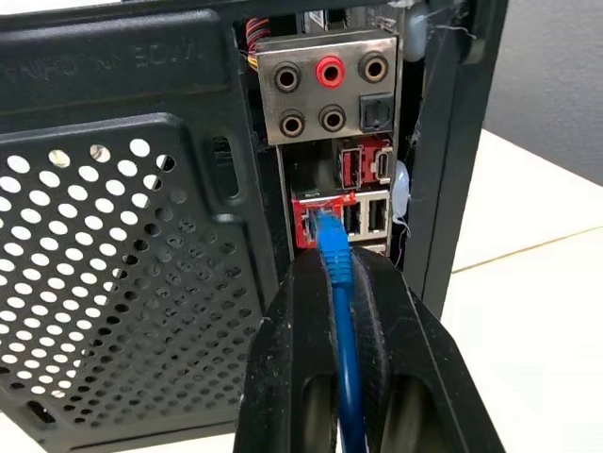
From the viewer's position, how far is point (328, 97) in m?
0.101

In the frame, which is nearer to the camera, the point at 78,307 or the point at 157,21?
the point at 157,21

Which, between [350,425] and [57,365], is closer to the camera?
[350,425]

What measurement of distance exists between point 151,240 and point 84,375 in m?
0.076

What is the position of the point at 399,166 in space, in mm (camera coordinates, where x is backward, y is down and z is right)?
(-117, -19, 32)

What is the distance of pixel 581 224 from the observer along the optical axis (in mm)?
296

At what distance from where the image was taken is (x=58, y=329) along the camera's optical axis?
0.133 m

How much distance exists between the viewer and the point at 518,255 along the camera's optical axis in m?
0.273

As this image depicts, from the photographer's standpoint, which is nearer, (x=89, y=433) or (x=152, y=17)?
(x=152, y=17)

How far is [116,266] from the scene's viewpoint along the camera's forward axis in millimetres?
120

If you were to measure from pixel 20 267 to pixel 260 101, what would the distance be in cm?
9.2

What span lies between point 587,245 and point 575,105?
1.022 ft

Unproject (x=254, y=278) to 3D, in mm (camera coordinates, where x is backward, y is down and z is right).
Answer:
(-130, 18, -15)

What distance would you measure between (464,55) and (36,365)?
180 mm

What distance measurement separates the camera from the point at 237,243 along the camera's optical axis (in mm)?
120

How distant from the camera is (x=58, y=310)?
0.419 feet

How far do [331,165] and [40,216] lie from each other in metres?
0.088

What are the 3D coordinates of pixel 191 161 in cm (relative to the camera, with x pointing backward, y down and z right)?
(-10.3, -1.8, -2.9)

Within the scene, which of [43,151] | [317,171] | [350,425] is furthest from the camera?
[317,171]

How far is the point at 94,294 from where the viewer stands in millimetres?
126

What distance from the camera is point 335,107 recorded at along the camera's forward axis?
0.102m

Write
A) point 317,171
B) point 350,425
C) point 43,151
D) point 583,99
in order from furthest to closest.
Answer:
point 583,99 > point 317,171 > point 43,151 > point 350,425
